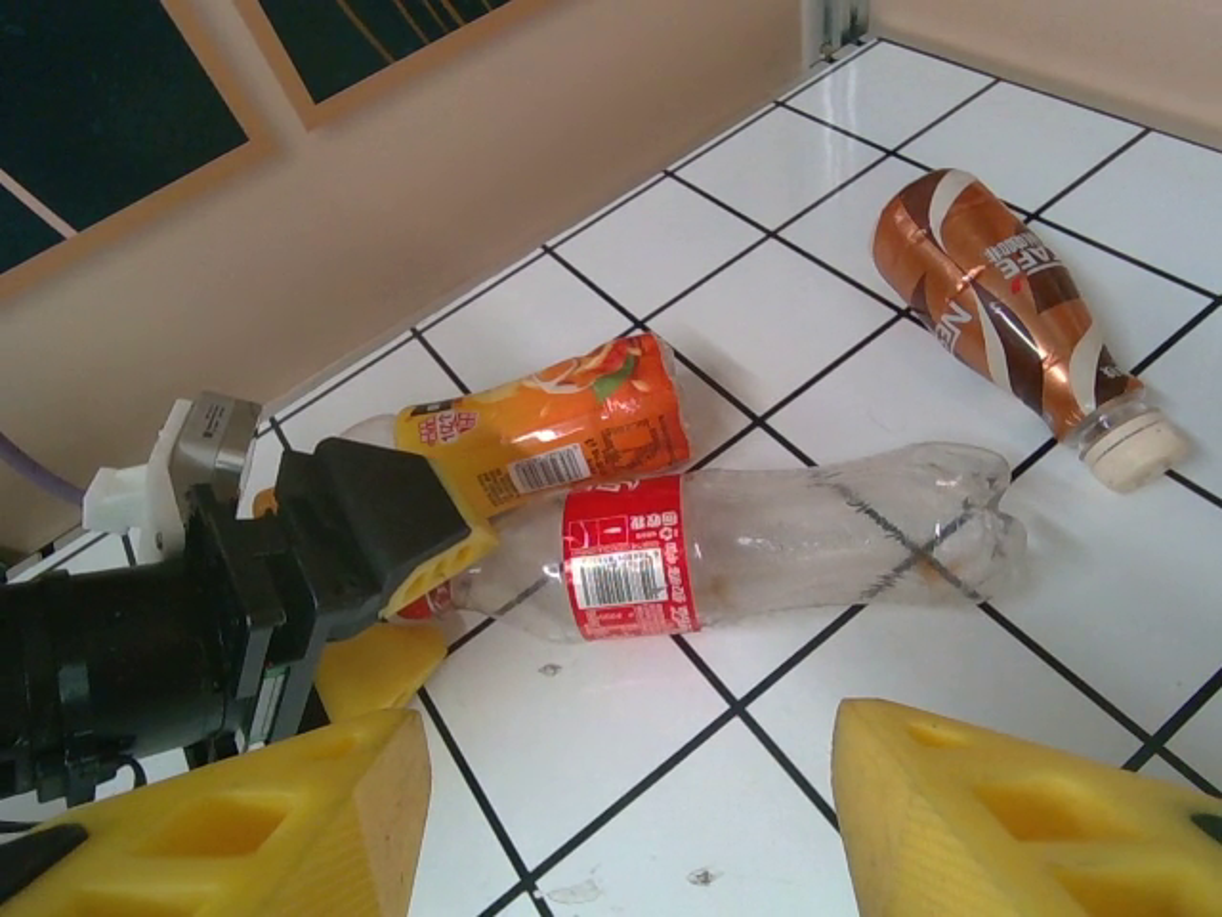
Q1. where is the brown bottle relative to the camera? answer as x, y, z in cm, using x right, y down, z forward.
A1. (15.6, -9.0, 33.0)

Q2. What is the position of the red label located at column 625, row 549 expressed in the camera frame? Axes: x right, y down, z forward. Answer in cm.
A2. (0.5, 3.0, 27.3)

